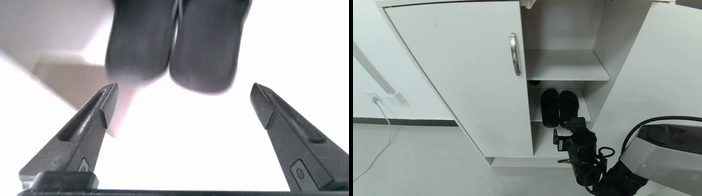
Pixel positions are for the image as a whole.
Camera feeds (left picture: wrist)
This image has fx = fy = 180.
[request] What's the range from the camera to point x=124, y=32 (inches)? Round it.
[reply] I'd estimate 9 in.
